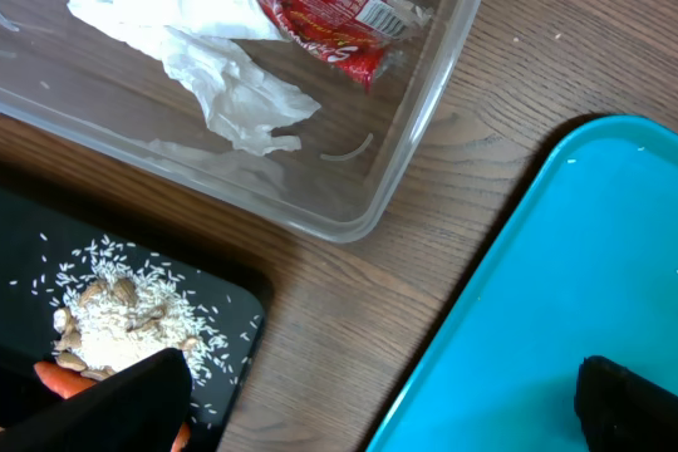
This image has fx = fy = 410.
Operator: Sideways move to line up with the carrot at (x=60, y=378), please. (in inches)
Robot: 10.1 in to the left
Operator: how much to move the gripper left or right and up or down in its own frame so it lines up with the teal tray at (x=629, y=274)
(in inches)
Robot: 6.9 in to the right, 3.4 in down
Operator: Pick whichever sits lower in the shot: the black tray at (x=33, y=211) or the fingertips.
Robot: the fingertips
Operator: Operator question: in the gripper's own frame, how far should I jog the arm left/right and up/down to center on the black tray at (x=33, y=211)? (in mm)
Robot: 257 mm to the left, 48 mm down
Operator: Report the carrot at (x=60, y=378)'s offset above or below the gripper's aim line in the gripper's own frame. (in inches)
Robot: 7.0 in down
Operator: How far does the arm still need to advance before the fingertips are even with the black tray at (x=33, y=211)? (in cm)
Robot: 19.8 cm
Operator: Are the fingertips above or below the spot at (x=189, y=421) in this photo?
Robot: above
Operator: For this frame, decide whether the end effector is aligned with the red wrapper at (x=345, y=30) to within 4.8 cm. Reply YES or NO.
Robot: NO
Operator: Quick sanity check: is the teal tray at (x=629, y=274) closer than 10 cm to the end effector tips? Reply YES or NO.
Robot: NO
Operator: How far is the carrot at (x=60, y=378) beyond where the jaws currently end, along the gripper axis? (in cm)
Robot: 16.2 cm
